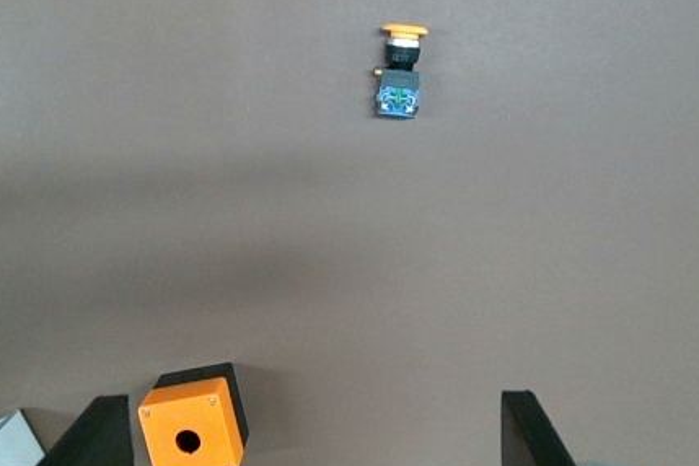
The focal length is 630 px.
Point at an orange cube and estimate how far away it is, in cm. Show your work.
Pixel: (194, 426)
Edges: (144, 436), (242, 418)
Span in pixels = sqrt((242 - 144)^2 + (436 - 418)^2) = 100 px
Actual span ≈ 8.5 cm
Distance = focal length * actual span / span in pixels = 630 * 8.5 / 100 = 53.5 cm
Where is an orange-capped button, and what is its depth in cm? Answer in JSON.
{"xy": [401, 74], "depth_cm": 52.8}
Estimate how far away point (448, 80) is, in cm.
55.6
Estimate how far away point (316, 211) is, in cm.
57.4
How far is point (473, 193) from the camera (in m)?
0.57
